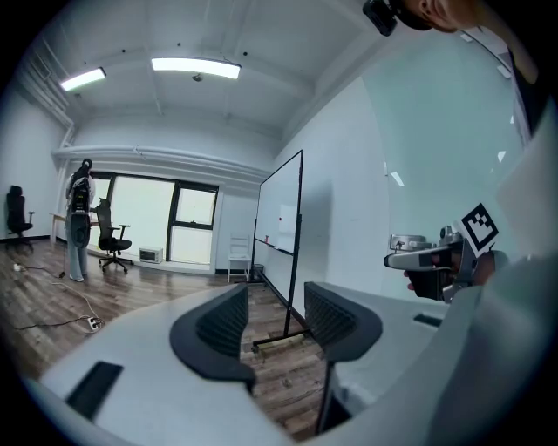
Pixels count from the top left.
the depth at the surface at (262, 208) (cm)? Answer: Maybe 190.2cm.
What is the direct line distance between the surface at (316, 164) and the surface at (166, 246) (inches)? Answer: roughly 120.9in
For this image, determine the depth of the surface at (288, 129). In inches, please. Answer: Estimated at 103.7in.
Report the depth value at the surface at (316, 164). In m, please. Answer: Approximately 1.396m.
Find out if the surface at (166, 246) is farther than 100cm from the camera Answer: yes
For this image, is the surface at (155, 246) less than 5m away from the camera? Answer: yes
